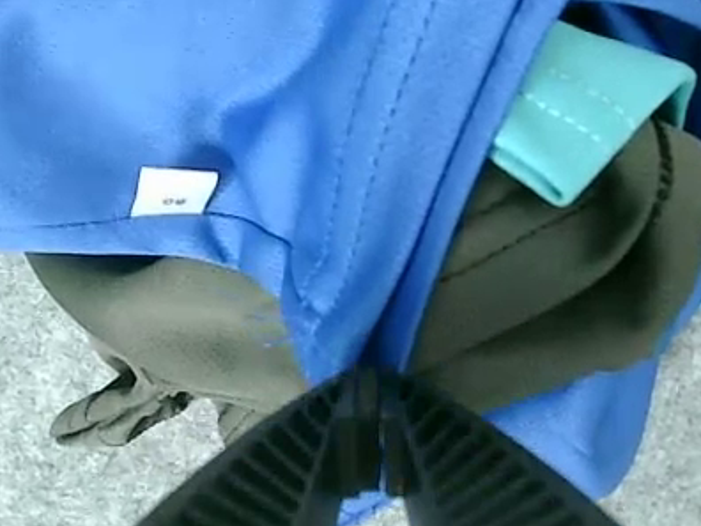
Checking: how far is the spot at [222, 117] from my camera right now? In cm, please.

13.7 cm

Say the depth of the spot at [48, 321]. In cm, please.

22.8 cm

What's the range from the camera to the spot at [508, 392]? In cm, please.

13.7 cm

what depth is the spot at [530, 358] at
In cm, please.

13.4 cm

